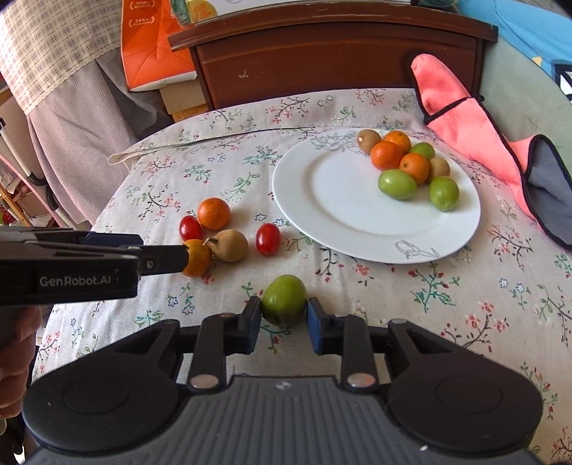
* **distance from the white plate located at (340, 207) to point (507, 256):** 165 mm
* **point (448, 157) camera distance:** 251 mm
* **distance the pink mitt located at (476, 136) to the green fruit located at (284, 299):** 327 mm
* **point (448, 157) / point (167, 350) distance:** 315 mm
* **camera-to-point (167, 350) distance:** 71 mm
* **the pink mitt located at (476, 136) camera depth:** 261 mm
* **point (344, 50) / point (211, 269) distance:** 335 mm
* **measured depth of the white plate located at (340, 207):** 229 mm
